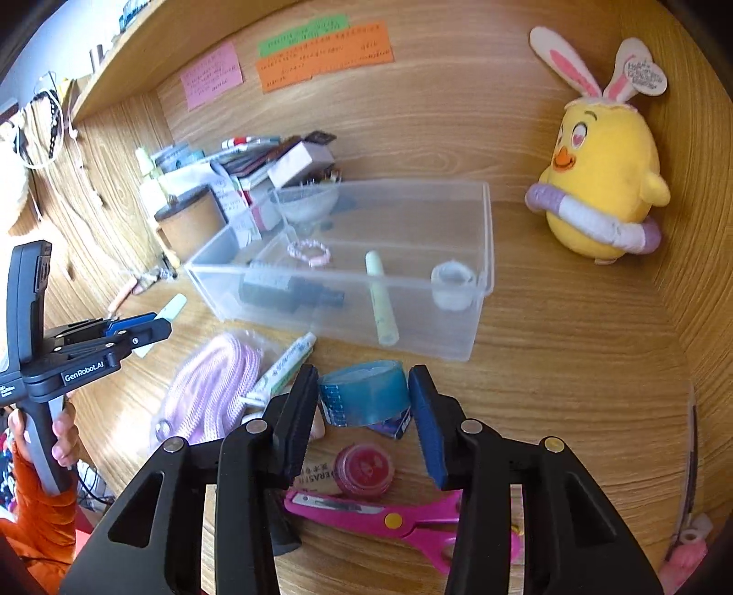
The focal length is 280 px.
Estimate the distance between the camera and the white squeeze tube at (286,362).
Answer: The camera sees the white squeeze tube at (286,362) at a depth of 7.8 inches.
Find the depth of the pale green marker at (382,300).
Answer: From where the picture was taken, the pale green marker at (382,300) is about 6.9 inches away.
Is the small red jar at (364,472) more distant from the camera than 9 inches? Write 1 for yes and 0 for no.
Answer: 0
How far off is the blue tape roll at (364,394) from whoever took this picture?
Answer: The z-distance from the camera to the blue tape roll at (364,394) is 4.1 inches.
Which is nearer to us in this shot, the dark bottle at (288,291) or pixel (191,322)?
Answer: Of the dark bottle at (288,291) and pixel (191,322), the camera is closer to the dark bottle at (288,291).
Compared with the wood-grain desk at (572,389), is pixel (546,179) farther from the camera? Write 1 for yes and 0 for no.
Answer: 1
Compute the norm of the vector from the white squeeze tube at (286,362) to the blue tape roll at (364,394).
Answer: Measured point to point, the white squeeze tube at (286,362) and the blue tape roll at (364,394) are 4.4 inches apart.
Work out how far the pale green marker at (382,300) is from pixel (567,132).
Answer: From the pale green marker at (382,300) to pixel (567,132) it is 10.3 inches.
